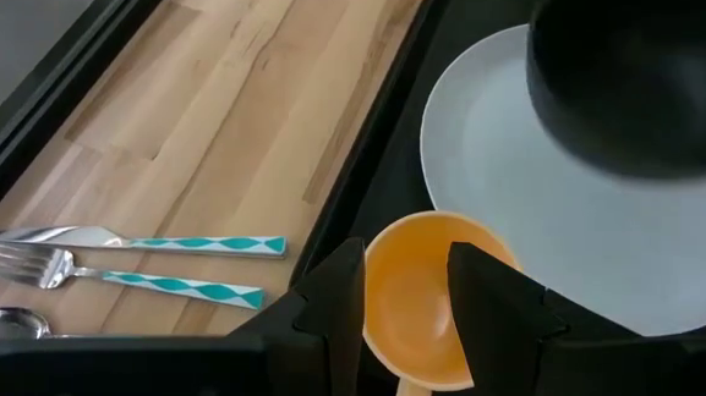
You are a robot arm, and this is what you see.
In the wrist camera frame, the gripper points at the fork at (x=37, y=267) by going down.
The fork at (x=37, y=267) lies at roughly twenty-nine centimetres from the camera.
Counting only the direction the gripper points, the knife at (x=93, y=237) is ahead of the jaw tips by seventeen centimetres.
